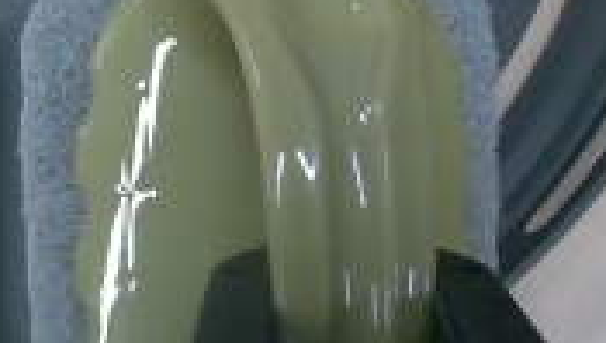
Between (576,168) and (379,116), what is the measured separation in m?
0.17

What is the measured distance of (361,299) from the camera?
0.09 metres

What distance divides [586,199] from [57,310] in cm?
15.1

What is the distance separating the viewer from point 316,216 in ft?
0.29

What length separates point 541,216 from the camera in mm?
237

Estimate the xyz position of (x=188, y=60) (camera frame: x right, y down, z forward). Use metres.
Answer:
(-0.015, -0.014, 0.097)

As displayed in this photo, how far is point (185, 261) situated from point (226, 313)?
0.66 inches

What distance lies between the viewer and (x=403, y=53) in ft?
0.32

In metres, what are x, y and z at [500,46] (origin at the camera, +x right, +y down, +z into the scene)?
(0.064, -0.040, 0.253)

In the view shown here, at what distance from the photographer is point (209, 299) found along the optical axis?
0.283 ft

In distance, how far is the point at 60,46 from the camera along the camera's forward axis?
0.351 feet

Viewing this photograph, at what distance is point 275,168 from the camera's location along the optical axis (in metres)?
0.09

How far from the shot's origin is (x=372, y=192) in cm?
9.1

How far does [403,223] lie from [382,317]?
1.2 cm

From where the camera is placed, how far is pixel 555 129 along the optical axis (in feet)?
0.83

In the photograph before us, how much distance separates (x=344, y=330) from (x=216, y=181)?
2.6 centimetres

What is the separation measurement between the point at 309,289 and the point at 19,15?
6.98 inches

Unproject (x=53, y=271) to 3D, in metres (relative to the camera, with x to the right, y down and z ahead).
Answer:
(-0.039, 0.016, 0.116)
